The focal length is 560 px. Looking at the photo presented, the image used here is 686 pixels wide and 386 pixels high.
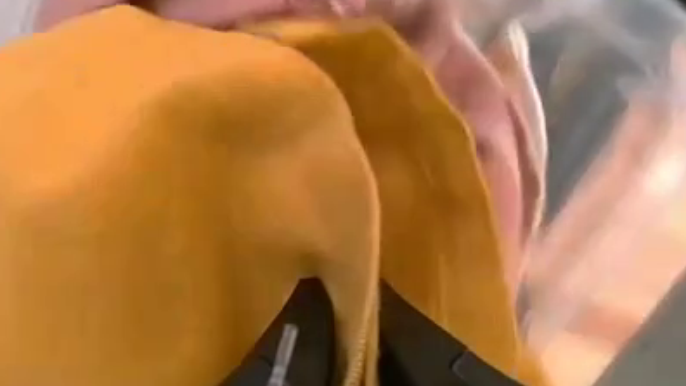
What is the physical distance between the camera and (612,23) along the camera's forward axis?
0.297 meters

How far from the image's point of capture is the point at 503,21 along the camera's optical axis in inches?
11.54

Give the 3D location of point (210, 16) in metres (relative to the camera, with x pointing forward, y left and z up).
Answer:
(0.171, 0.041, 0.054)

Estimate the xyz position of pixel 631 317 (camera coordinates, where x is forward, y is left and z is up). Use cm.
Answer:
(38.4, -18.7, -8.2)

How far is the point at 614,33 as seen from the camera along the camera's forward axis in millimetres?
300

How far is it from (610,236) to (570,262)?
0.092 feet

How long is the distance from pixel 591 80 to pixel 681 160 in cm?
8.5

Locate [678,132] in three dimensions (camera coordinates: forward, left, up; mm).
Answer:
(336, -187, 34)

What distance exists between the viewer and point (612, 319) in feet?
1.252

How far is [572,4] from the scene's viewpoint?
0.286m

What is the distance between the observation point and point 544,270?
0.357m

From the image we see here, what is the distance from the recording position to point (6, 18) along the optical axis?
26.5 centimetres

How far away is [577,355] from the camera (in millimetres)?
386

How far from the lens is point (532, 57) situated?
304 mm
